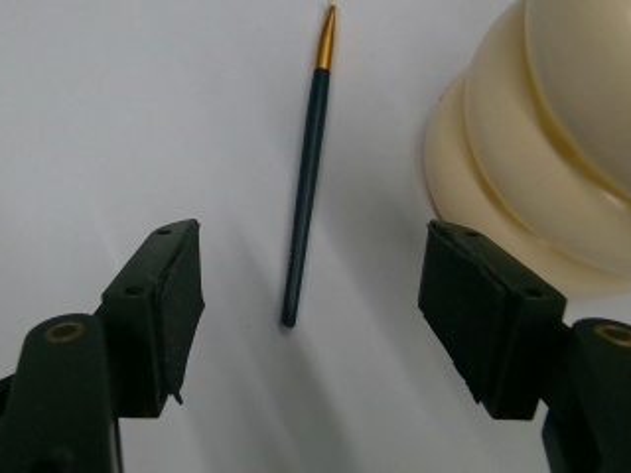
Q: How far is the brush near column 306, row 168 from where the picture was taken, in inches?
A: 6.9 inches
Q: Tell me how far into the scene the holder near column 568, row 148 sits, measured from the camera. I need it in inches.
A: 4.6 inches
Q: Can you measure the brush near column 306, row 168 to the holder near column 568, row 148, in inches?
A: 3.6 inches
Q: depth check: the spot at column 46, row 298 vs the spot at column 135, row 312, which is farther
A: The spot at column 46, row 298
Q: How far is the spot at column 273, row 337 away from the spot at column 391, row 225, in inches?
A: 2.6 inches
Q: The spot at column 557, row 424 to the spot at column 559, row 64, how far, in inches?
A: 3.1 inches
Q: Which is closer to the camera if you compare the spot at column 557, row 424 and the spot at column 273, row 337?
A: The spot at column 557, row 424
